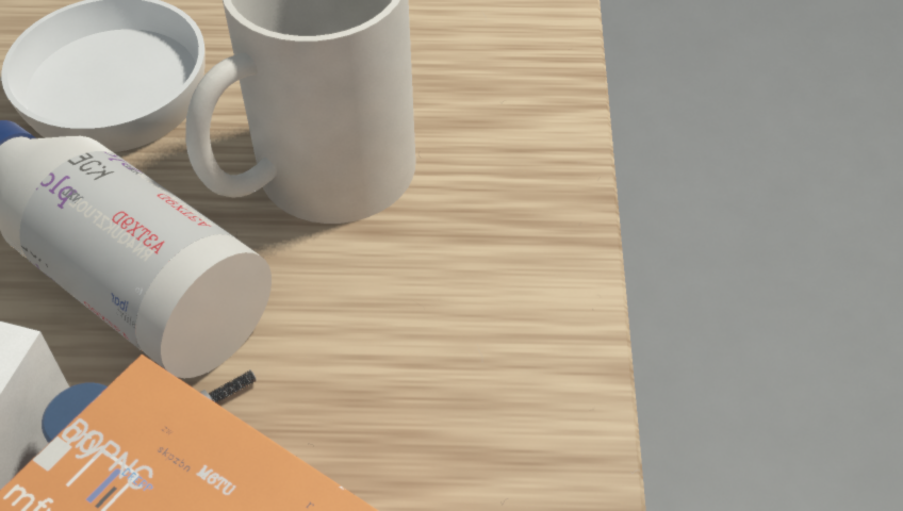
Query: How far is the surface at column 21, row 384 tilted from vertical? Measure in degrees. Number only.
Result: 0
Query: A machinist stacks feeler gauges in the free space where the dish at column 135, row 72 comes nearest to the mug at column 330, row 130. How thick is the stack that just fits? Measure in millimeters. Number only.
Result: 42
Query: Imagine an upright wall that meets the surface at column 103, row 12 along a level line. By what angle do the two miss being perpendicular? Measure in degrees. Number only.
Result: 79
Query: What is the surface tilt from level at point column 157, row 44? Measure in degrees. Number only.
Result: 0
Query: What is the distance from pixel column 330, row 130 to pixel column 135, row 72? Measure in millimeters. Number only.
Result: 161
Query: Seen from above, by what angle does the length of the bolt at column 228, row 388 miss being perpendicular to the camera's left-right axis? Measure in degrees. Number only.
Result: 56
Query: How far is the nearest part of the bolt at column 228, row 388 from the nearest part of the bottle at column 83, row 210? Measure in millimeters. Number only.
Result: 7
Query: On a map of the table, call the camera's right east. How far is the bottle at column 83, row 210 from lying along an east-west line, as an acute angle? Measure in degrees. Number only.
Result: 39
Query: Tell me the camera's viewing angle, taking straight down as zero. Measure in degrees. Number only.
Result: 39
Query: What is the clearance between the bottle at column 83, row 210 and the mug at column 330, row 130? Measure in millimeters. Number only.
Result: 12
